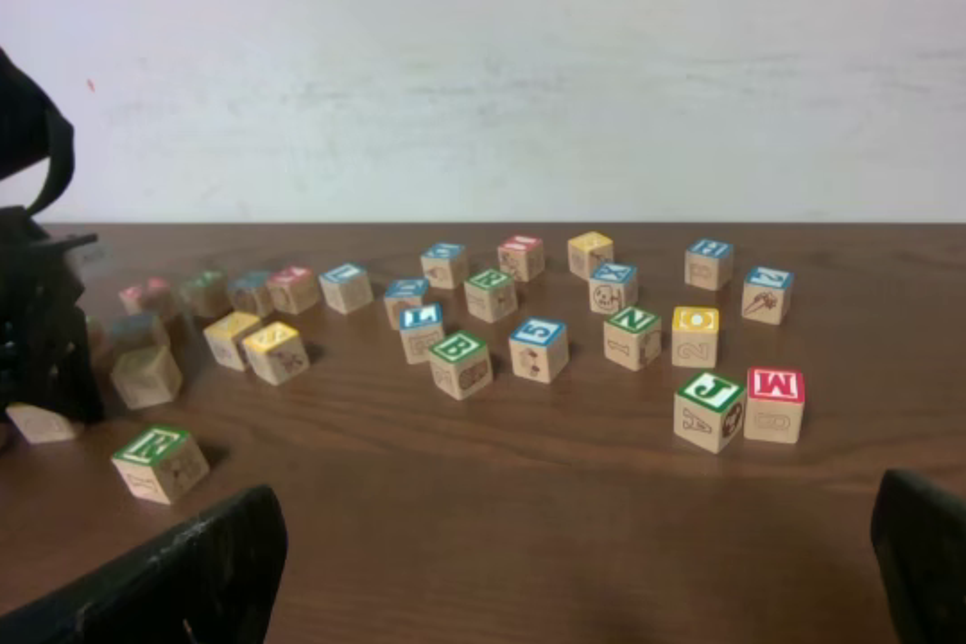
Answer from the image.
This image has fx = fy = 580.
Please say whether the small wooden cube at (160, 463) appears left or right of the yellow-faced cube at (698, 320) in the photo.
Left.
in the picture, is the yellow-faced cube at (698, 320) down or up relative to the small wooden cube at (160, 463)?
Up.
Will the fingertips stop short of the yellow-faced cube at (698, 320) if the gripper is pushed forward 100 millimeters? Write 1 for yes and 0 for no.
1
